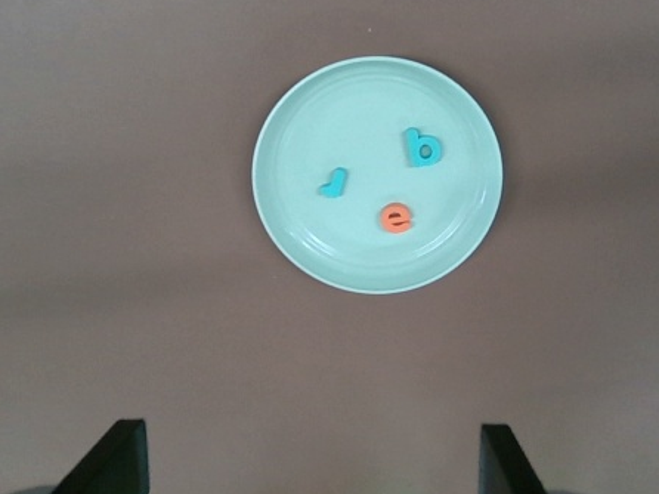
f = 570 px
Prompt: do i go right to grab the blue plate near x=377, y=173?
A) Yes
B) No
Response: A)

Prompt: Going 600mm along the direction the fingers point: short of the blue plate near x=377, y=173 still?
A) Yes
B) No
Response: B)

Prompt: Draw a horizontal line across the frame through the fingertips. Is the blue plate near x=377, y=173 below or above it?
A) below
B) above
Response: B)

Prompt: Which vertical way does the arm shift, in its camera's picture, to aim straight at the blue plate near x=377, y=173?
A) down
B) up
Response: B)

